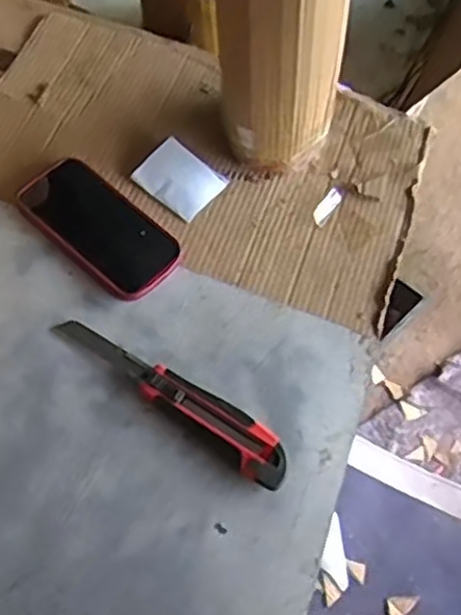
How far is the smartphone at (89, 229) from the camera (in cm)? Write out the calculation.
Edge pixels: (41, 174), (161, 282)
True span across the line of sight ≈ 15.5 cm
Span in pixels = sqrt((161 - 41)^2 + (282 - 174)^2) = 161 px
Focal length ≈ 720 px
Distance from the camera = focal length * true span / span in pixels = 720 * 15.5 / 161 = 69.3 cm
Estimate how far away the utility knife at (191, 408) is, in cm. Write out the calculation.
Edge pixels: (65, 321), (281, 486)
True span across the line of sight ≈ 23.0 cm
Span in pixels = sqrt((281 - 65)^2 + (486 - 321)^2) = 272 px
Distance from the camera = focal length * true span / span in pixels = 720 * 23.0 / 272 = 60.9 cm
